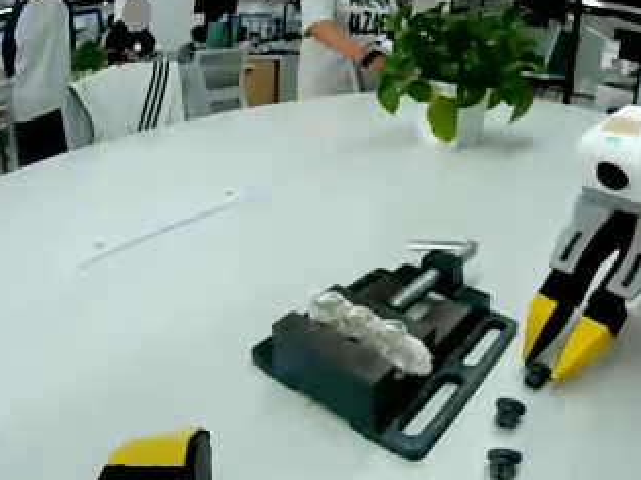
[request] Which has more distance from the camera: the spot at <499, 268> or the potted plant seen at <454, 64>?
[reply] The potted plant seen at <454, 64>.
[request] Which has more distance from the camera: the spot at <323, 68> or the spot at <509, 62>?
[reply] The spot at <323, 68>.
[request] Which has more distance from the camera: the spot at <550, 137> or the spot at <395, 399>?
[reply] The spot at <550, 137>.
[request] Which has more distance from the camera: the spot at <372, 121> or the spot at <544, 82>?
[reply] The spot at <544, 82>.
[request] Measure how far the spot at <372, 121> and the potted plant seen at <454, 64> are from each other. Round it.
[reply] 14 inches.
